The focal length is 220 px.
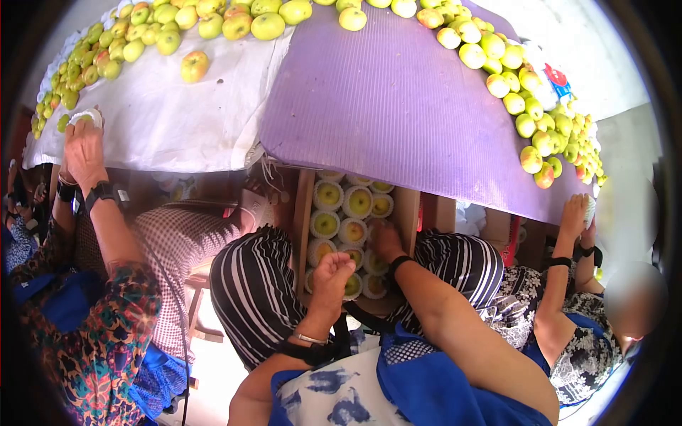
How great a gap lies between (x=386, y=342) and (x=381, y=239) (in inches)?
11.53

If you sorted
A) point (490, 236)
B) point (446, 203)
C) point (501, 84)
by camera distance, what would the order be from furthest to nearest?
point (490, 236)
point (446, 203)
point (501, 84)

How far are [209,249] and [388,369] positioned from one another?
380mm

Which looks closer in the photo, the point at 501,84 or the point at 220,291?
the point at 220,291

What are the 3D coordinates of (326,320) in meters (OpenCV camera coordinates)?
(-0.012, 0.162, 0.295)

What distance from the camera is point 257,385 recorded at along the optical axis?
0.765 feet

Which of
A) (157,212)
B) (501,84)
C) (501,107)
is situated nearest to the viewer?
(157,212)

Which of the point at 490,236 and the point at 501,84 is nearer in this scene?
the point at 501,84

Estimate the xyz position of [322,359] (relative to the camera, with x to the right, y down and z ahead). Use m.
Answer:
(-0.018, 0.228, 0.278)

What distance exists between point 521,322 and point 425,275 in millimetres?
376

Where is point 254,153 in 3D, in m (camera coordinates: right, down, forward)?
(-0.112, -0.082, 0.287)

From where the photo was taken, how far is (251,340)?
0.27m

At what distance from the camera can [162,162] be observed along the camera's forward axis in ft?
0.90

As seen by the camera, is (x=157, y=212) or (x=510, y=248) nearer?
(x=157, y=212)

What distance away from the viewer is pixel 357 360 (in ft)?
0.82

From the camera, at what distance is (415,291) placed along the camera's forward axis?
0.35 meters

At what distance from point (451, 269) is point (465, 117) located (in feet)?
1.02

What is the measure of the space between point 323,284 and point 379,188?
399 millimetres

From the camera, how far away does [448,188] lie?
1.119 feet

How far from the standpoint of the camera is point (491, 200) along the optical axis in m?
0.35

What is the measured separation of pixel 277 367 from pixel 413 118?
1.516 feet

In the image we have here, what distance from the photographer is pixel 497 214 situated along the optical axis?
2.012ft

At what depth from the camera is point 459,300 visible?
0.28 metres
